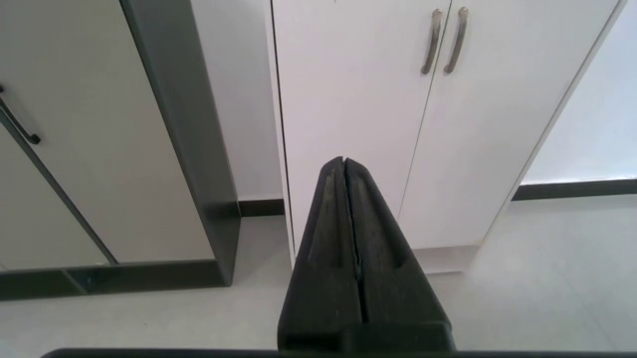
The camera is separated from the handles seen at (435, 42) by 542 mm.
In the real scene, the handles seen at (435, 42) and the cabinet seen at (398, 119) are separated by 160 mm, point to point.
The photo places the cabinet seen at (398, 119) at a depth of 655 mm.
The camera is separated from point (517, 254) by 1159 mm.
